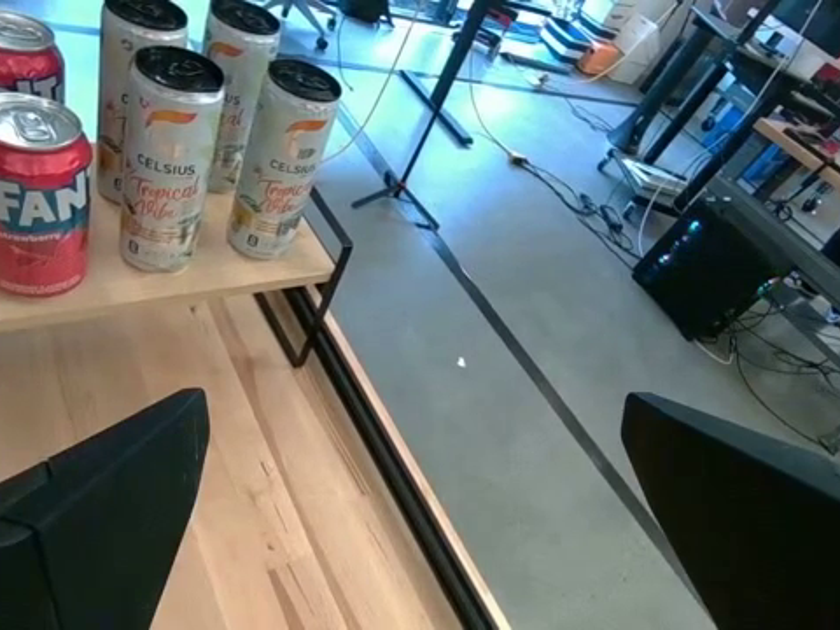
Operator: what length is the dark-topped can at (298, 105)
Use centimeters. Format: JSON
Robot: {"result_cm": 15.6}
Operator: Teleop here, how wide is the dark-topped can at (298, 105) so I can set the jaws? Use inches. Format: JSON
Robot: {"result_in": 2.0}
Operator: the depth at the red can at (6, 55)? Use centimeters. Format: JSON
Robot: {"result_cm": 35.8}
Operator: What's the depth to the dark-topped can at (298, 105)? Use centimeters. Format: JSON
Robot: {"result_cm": 39.5}
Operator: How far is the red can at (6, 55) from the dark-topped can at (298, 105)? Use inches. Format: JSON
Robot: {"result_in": 7.3}
